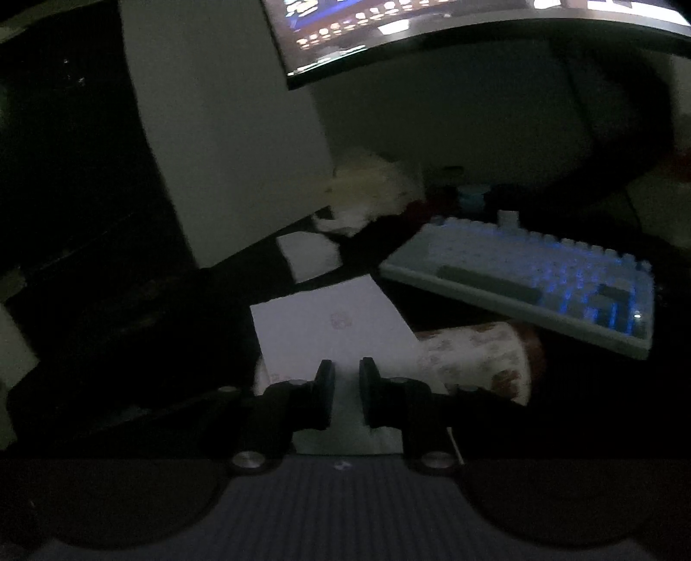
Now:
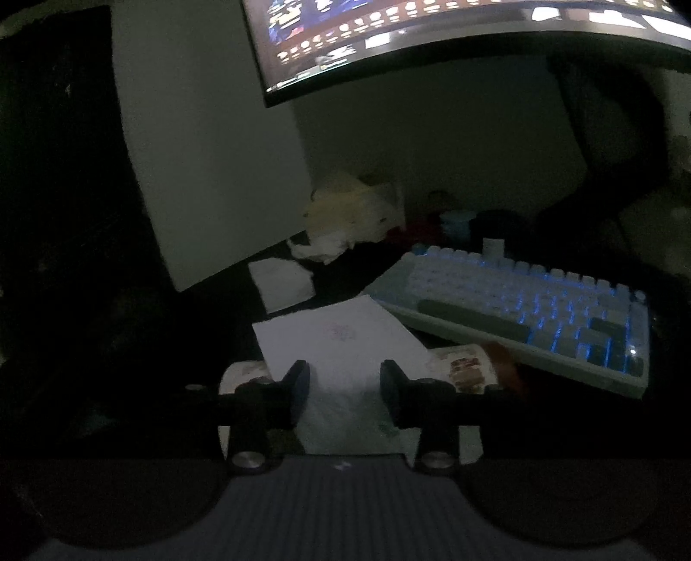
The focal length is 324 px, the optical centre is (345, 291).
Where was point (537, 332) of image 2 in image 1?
[548, 296]
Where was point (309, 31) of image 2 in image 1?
[326, 19]
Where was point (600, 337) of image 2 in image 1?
[607, 302]
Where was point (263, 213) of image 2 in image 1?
[285, 191]
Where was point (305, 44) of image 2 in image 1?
[323, 31]
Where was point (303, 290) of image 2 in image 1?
[331, 260]
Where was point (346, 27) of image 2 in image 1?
[362, 15]
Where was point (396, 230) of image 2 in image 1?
[416, 203]
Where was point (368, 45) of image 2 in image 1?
[384, 33]
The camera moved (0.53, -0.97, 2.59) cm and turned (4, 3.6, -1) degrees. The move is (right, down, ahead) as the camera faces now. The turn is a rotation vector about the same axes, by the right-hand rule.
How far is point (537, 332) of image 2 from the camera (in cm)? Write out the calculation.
Same point in image 1: (548, 296)
Lens distortion: too large to triangulate
Depth ≈ 24.2 cm
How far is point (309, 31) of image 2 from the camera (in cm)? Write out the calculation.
Same point in image 1: (326, 19)
Lens distortion: too large to triangulate
Depth ≈ 25.7 cm
